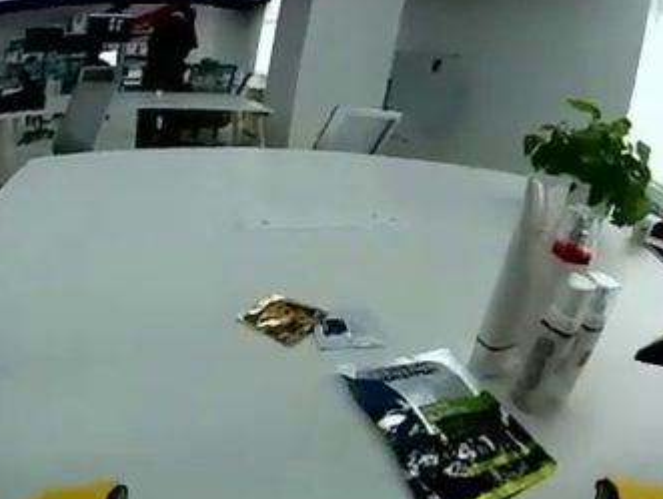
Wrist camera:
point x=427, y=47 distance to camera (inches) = 135
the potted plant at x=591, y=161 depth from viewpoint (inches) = 35
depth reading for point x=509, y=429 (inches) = 11
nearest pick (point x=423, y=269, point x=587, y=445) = point x=587, y=445
